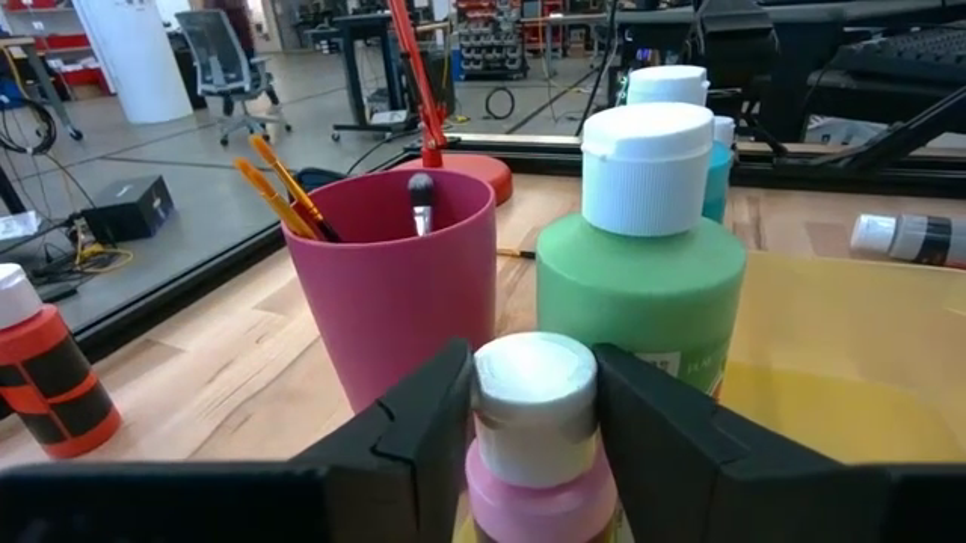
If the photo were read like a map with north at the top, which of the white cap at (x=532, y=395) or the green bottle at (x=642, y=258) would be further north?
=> the green bottle
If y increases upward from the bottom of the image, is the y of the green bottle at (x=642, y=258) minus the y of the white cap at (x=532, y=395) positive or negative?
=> positive
